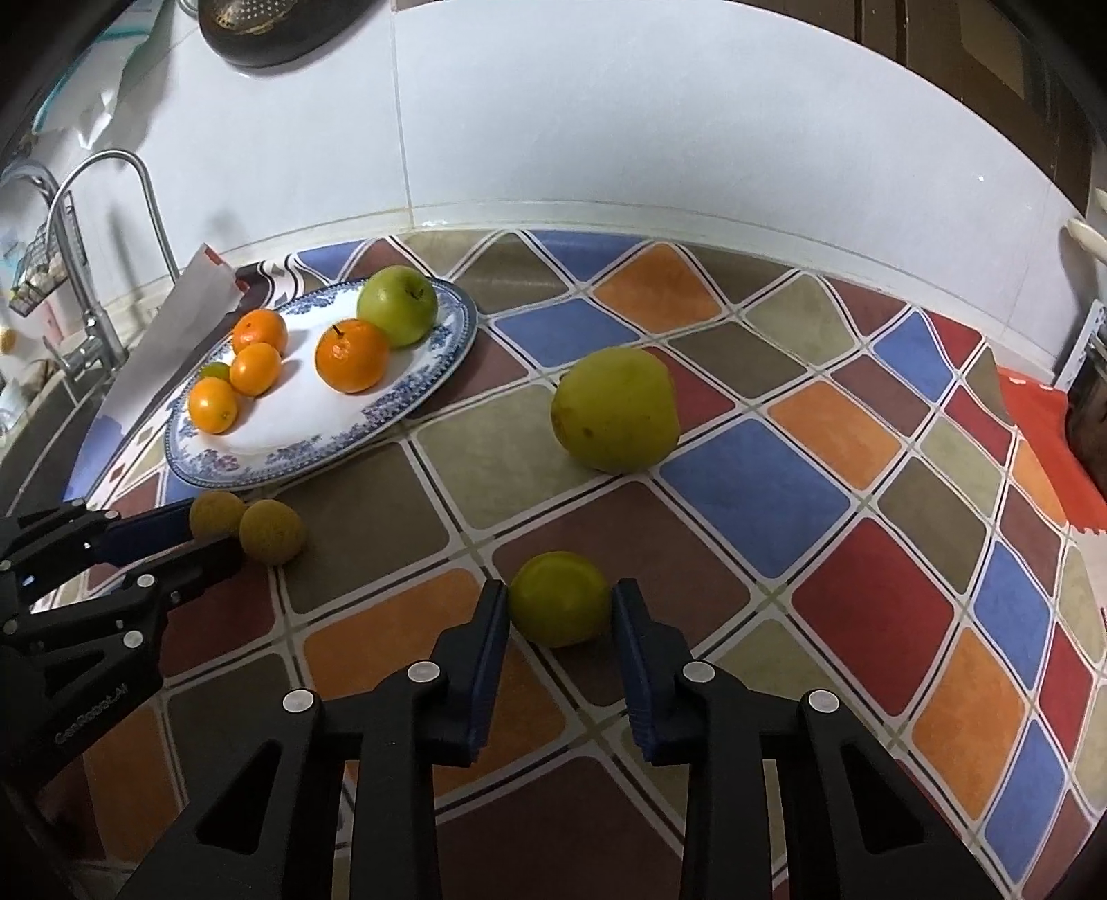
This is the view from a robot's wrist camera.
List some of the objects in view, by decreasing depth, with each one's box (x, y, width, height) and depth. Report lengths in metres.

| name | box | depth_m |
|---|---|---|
| green apple | [357, 265, 81, 83] | 0.210 |
| blue and white plate | [165, 279, 312, 211] | 0.193 |

